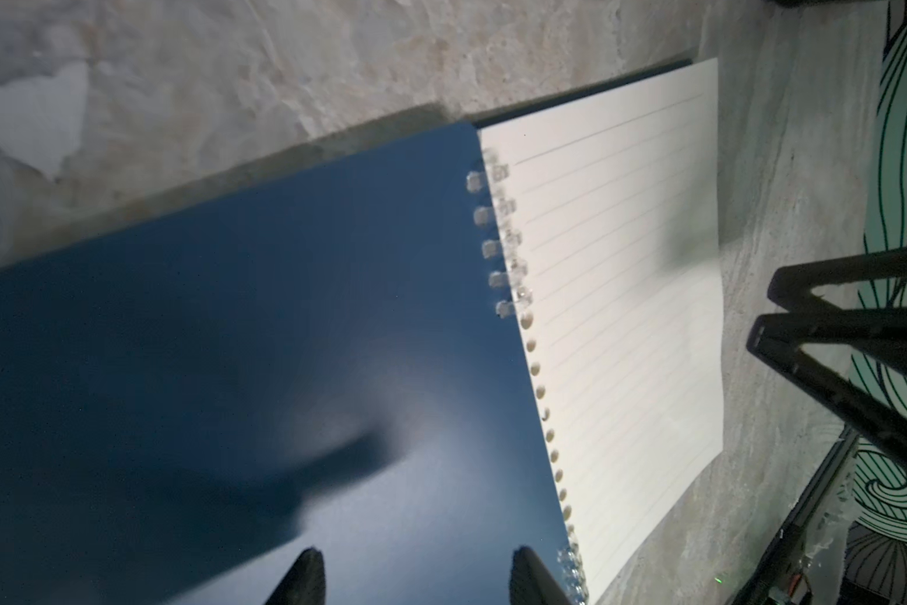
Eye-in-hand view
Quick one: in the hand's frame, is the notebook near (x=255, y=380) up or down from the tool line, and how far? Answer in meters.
0.033 up

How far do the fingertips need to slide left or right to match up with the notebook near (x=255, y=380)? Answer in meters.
0.042 left

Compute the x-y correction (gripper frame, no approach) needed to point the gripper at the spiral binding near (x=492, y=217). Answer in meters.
0.025 right; 0.063 up

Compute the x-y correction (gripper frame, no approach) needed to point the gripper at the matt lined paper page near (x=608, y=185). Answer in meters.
0.079 right; 0.068 up

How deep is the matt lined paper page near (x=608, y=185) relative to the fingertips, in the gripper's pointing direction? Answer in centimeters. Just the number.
10.8

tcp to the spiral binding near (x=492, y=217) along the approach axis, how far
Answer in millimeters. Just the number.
71

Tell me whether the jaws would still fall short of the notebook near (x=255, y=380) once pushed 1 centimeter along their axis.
Yes

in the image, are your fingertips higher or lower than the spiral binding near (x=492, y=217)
Lower

